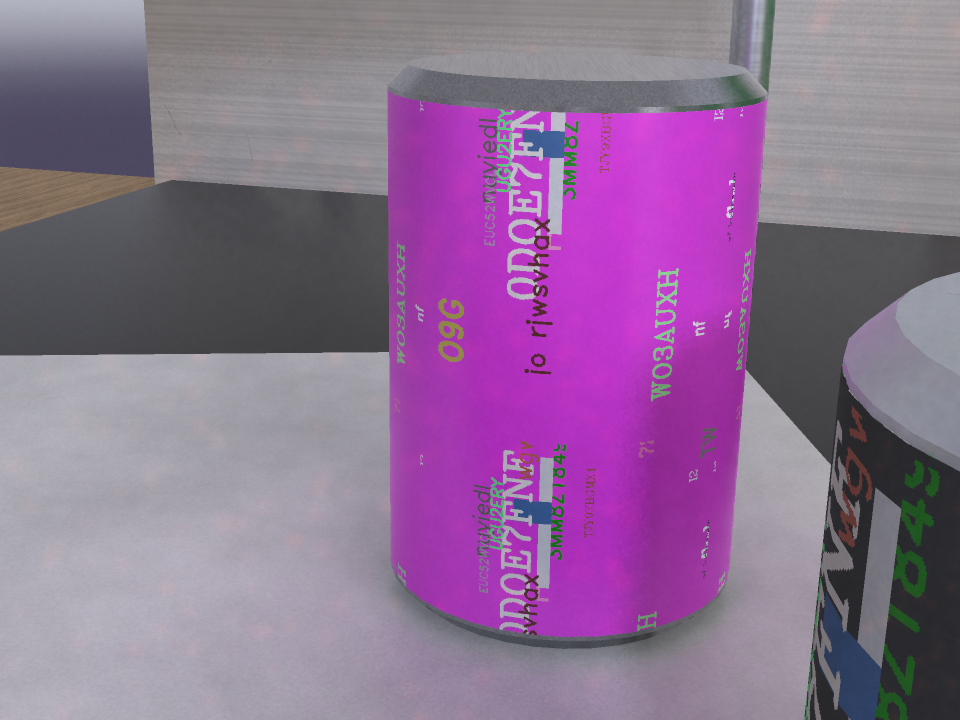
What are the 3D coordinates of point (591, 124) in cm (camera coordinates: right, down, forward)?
(1.9, -4.0, 21.8)

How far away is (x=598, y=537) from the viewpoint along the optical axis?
0.241 m

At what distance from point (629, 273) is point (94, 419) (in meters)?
0.203

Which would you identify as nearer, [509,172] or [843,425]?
[843,425]

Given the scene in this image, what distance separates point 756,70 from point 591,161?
0.702 feet

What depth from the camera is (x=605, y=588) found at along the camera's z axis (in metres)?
0.245

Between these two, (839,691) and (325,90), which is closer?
(839,691)

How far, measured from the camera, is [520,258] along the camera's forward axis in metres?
0.227

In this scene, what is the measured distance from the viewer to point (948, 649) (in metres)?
0.095

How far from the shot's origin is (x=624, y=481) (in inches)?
9.40

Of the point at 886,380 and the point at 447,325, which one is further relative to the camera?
the point at 447,325

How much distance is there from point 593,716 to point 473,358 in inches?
2.68

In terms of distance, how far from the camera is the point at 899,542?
0.099 metres

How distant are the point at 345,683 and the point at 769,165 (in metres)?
0.526

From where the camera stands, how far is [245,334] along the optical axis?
1.607ft

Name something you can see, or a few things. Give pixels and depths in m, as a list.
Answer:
- can (568, 337): 0.229 m

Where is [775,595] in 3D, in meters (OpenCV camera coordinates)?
(0.064, 0.051, 0.275)

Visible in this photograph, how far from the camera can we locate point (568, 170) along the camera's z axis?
22.0cm
